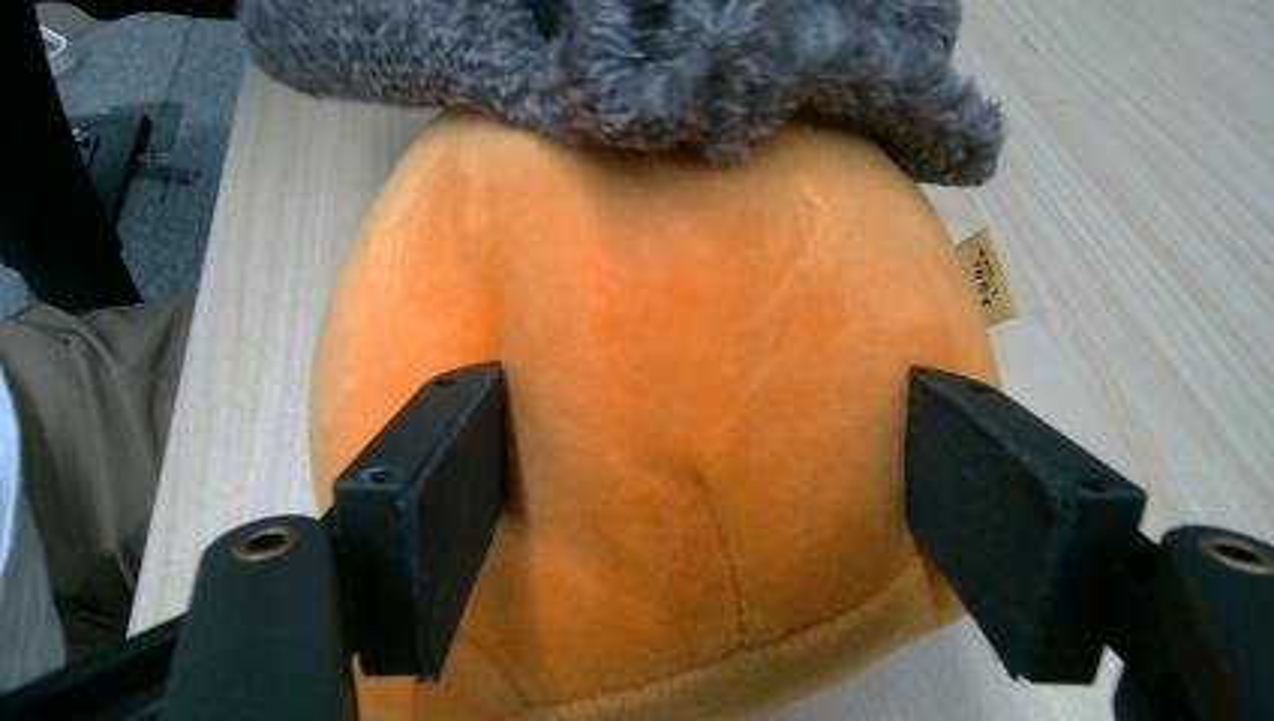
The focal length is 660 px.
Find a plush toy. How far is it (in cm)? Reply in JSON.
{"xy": [653, 232], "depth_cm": 9.0}
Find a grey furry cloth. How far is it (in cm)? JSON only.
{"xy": [620, 73], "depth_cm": 9.6}
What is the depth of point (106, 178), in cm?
110.2
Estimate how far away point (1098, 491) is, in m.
0.06
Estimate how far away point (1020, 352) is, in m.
0.20
